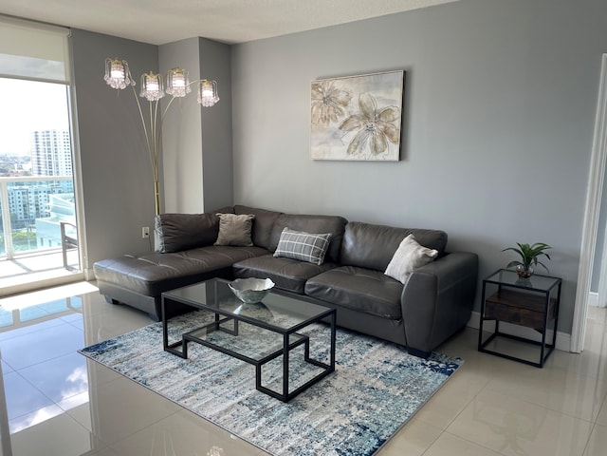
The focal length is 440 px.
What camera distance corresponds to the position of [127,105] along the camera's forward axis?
4.91m

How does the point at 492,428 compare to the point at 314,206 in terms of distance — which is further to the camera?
the point at 314,206

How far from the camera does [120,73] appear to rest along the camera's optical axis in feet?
11.5

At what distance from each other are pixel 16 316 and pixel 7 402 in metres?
1.49

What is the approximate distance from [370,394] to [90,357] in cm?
189

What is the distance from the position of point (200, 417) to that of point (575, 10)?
350cm

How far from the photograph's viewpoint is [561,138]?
10.3 ft

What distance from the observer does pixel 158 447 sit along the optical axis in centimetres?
212

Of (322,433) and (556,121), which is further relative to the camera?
(556,121)

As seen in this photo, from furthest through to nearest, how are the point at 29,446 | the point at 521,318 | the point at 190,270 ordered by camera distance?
the point at 190,270, the point at 521,318, the point at 29,446

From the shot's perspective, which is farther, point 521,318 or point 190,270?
point 190,270

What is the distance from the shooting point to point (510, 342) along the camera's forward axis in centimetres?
338

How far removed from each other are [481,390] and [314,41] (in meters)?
3.39

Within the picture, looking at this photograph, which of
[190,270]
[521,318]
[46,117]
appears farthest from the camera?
[46,117]

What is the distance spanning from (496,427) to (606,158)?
82.2 inches

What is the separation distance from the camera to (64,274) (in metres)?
4.73

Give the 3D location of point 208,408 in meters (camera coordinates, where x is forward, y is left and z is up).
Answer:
(2.44, 0.52, -0.99)

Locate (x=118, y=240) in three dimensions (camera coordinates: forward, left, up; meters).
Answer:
(4.98, 2.08, -0.14)

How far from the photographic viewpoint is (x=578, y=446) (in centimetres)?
217

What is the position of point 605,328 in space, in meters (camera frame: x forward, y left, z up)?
(3.68, -2.50, -0.83)

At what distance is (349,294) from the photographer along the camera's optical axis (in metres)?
3.26

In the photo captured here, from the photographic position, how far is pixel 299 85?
452 centimetres

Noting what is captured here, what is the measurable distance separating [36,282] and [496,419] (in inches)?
169
